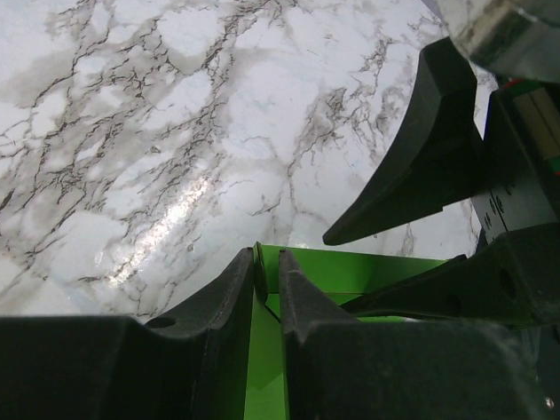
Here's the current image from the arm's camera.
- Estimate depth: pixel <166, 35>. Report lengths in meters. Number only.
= 0.271
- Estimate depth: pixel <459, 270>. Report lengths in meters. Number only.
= 0.108
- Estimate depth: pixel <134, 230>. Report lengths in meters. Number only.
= 0.204
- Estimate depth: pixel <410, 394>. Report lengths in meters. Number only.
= 0.029
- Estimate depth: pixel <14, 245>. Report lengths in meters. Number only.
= 0.175
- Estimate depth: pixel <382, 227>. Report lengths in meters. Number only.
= 0.184
